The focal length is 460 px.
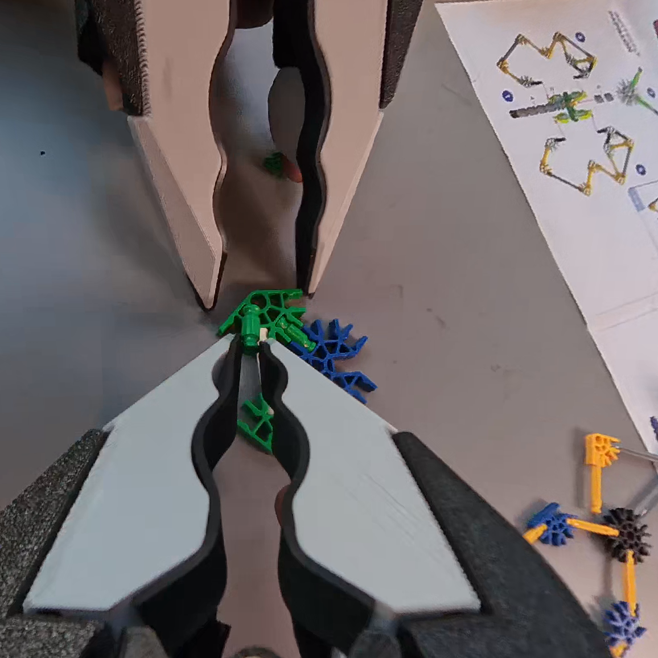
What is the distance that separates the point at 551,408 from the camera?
22.2 cm

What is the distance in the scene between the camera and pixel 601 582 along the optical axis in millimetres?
201

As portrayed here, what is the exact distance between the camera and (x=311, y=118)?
0.521 ft

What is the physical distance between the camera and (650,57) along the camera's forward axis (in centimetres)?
34.4

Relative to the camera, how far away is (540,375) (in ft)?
0.74

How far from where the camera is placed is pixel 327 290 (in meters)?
0.20

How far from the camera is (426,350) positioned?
205mm

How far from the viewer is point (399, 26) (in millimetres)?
155

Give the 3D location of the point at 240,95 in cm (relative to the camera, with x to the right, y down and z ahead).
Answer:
(-4.2, -9.8, 21.1)

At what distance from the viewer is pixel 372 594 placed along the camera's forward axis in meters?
0.06

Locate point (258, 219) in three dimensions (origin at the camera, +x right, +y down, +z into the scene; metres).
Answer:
(-0.031, -0.042, 0.194)

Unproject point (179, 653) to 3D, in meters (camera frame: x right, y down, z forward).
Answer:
(-0.048, 0.103, 0.126)
